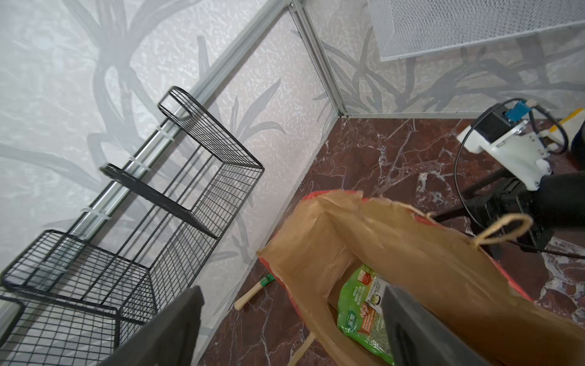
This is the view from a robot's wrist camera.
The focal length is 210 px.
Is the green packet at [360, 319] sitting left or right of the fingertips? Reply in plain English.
Relative to my fingers, the green packet at [360, 319] is on my right.
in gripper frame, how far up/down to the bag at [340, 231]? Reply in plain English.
The TCP, moving up or down in the end effector's frame to center on the bag at [340, 231], needs to go 14.9 centimeters down.
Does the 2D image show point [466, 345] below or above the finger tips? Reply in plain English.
Point [466, 345] appears below the finger tips in the 2D image.
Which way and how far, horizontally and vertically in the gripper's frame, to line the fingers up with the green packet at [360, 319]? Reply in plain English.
To line the gripper up with the green packet at [360, 319] in its own frame, it should move 12.5 centimeters right and 28.7 centimeters down.
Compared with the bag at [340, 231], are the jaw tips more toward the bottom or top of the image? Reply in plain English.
The jaw tips are closer to the bottom edge than the bag at [340, 231].
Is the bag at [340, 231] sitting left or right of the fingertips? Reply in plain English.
Relative to my fingers, the bag at [340, 231] is on my right.
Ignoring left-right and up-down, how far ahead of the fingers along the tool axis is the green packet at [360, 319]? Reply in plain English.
The remaining forward travel before the fingers are even with the green packet at [360, 319] is 16.4 centimeters.
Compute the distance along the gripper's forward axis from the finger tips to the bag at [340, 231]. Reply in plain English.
The gripper's remaining advance to be level with the bag at [340, 231] is 22.4 centimeters.
